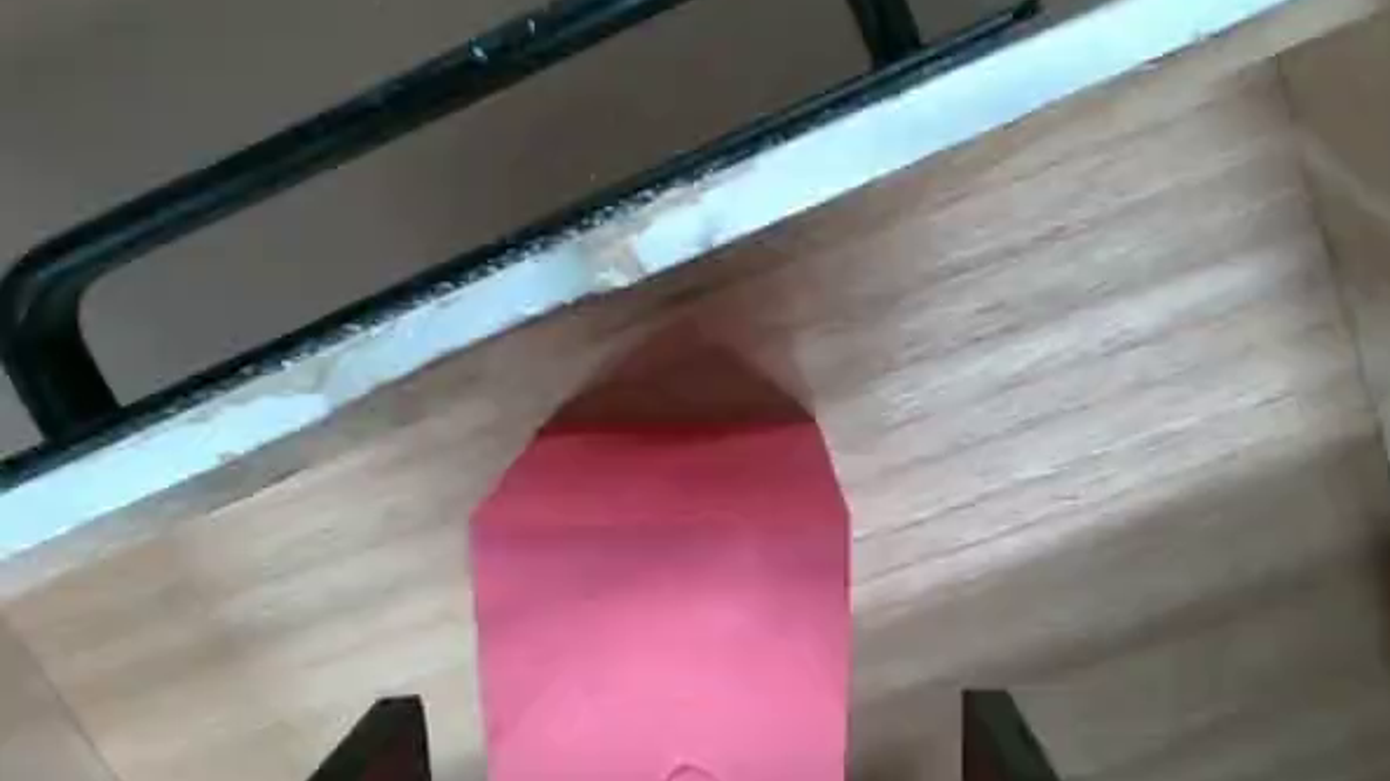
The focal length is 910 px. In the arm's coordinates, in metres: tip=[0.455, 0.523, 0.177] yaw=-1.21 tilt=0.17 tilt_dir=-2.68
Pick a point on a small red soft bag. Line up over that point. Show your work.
Small red soft bag: pixel (666, 636)
Going straight down, the gripper lands at: (703, 697)
Offset right in the image ≈ -0.005 m
Offset up in the image ≈ 0.019 m
Image right, in the arm's axes = (cos(yaw), sin(yaw)) = (cos(-1.21), sin(-1.21)) = (0.353, -0.936)
Image up, in the arm's axes = (-sin(yaw), cos(yaw)) = (0.936, 0.353)
Move = offset right × image right + offset up × image up = -0.005 × (0.353, -0.936) + 0.019 × (0.936, 0.353) = (0.016, 0.011) m
Target = tip + move = (0.455, 0.523) + (0.016, 0.011) = (0.471, 0.534) m
Length of the move = √(0.016² + 0.011²) = 0.019 m
Lined up already (within 0.02 m)? 0.019 < 0.02, so yes
